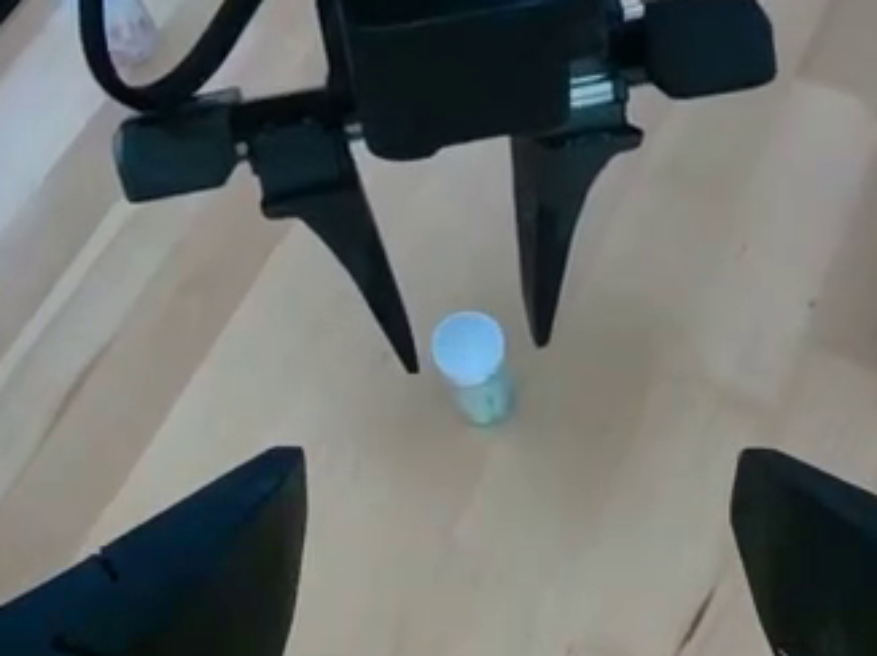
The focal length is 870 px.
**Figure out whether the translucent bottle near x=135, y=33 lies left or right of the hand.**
Left

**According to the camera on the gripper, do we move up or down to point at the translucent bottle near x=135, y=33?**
Up

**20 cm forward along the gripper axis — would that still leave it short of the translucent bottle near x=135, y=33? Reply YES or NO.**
YES

